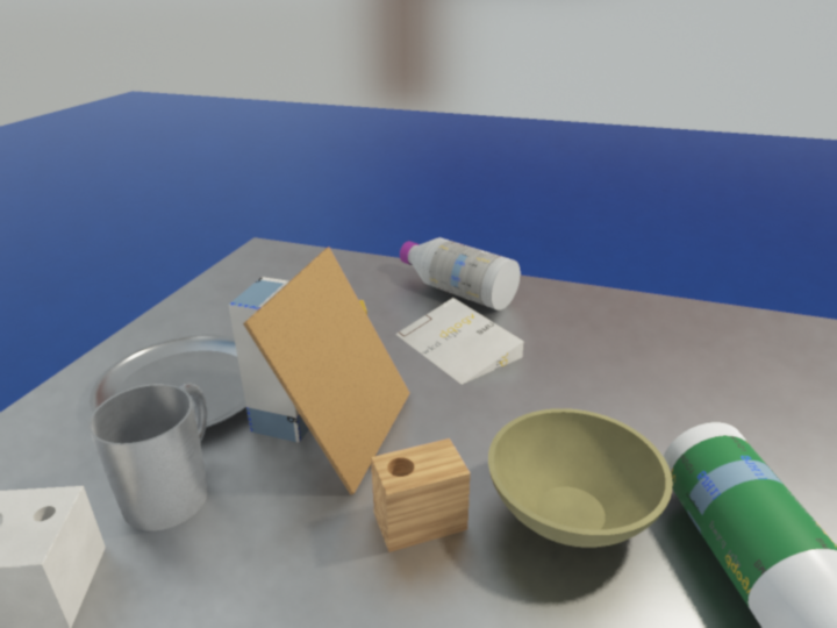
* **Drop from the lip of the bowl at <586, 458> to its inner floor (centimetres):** 5 centimetres
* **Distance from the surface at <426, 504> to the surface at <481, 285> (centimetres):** 35 centimetres
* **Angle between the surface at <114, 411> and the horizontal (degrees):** 89 degrees
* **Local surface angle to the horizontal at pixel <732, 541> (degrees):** 68 degrees
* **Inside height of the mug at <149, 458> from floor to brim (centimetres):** 8 centimetres
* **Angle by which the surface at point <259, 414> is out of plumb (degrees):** 0 degrees
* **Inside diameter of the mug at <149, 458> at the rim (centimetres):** 7 centimetres
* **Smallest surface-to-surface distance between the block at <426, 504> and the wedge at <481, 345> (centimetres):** 15 centimetres
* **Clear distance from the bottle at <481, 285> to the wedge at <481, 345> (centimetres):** 2 centimetres
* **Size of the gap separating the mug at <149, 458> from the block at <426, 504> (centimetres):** 14 centimetres
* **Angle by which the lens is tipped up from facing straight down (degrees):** 60 degrees
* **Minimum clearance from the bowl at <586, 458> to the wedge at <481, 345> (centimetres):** 13 centimetres
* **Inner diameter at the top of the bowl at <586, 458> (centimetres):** 13 centimetres
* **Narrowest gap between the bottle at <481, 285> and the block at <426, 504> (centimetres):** 29 centimetres
